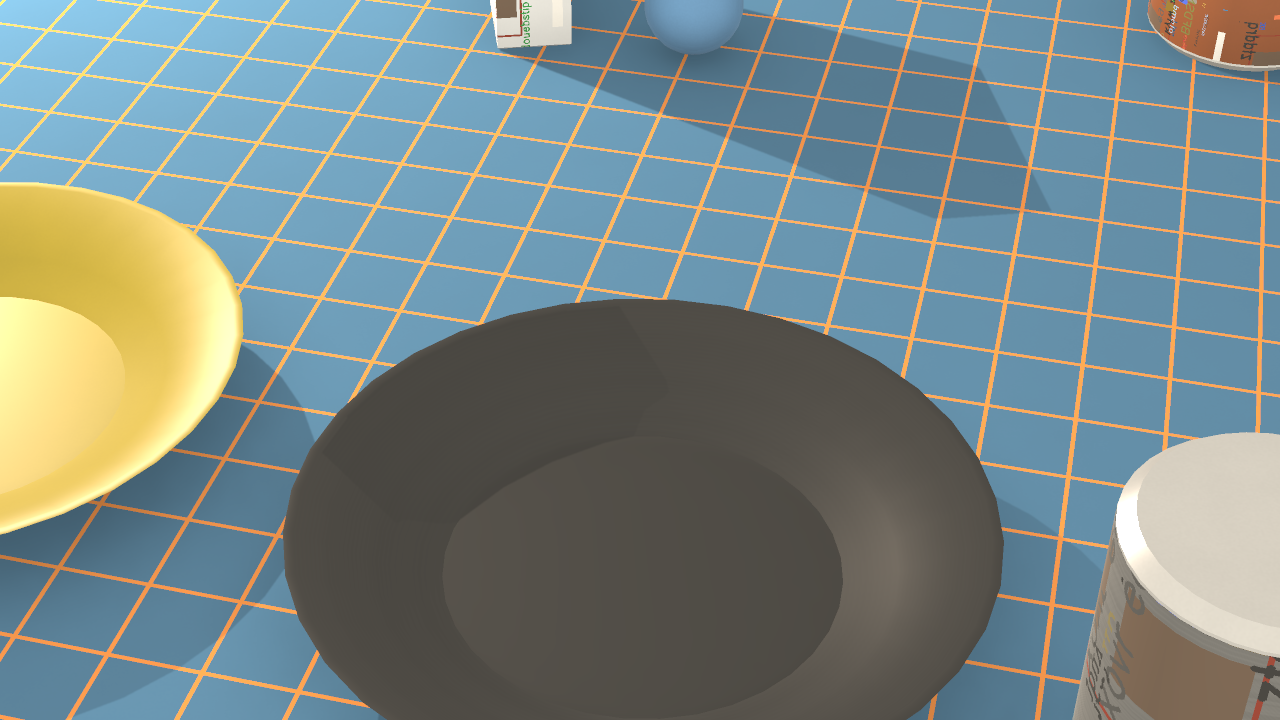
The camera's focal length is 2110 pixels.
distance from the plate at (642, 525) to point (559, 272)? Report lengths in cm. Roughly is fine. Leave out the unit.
14
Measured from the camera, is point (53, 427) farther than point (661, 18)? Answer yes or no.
No.
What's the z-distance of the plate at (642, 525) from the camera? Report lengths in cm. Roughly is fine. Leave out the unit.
63
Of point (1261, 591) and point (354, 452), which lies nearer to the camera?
point (1261, 591)
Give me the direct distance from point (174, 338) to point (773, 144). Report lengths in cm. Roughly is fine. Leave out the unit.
25
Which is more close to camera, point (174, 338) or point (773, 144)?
point (174, 338)
